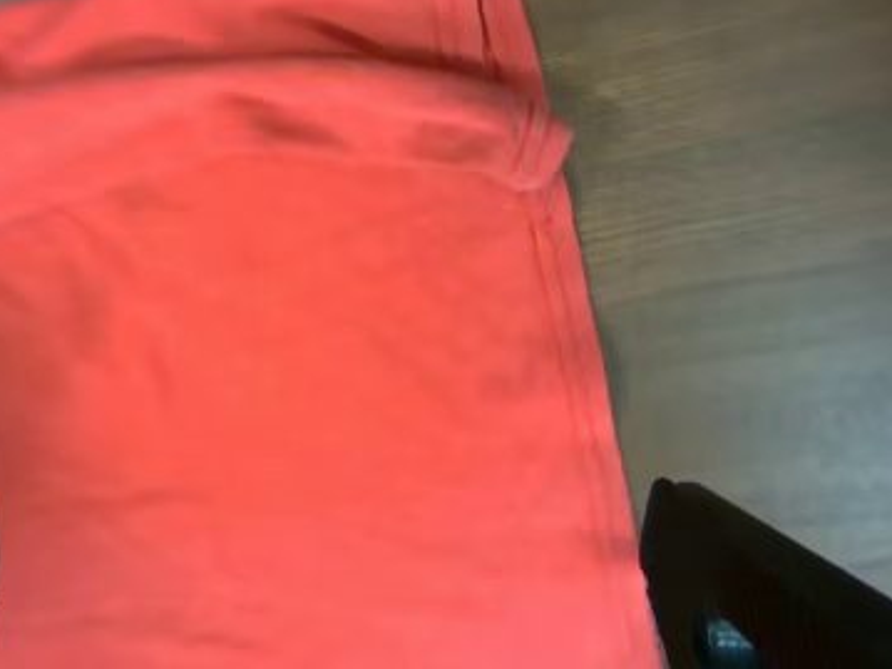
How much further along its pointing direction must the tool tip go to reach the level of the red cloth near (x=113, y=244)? 206 mm or so.
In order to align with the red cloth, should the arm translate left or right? My answer: left.
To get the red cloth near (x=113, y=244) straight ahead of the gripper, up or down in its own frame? Shift down.
